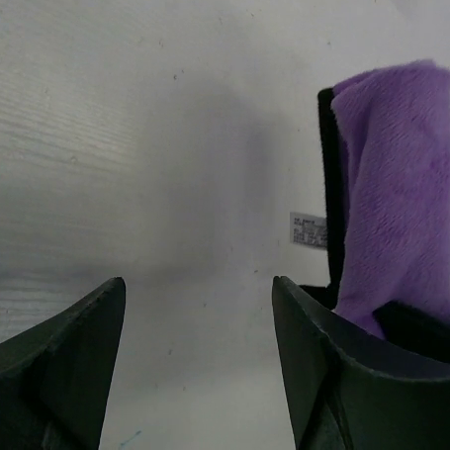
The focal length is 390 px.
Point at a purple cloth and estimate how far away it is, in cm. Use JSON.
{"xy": [394, 113], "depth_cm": 16.3}
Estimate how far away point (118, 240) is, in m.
0.198
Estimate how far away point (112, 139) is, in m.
0.188
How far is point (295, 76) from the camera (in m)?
0.279
